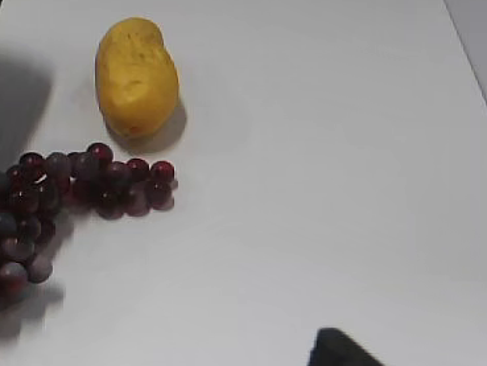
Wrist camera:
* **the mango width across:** 61 mm
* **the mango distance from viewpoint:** 460 mm
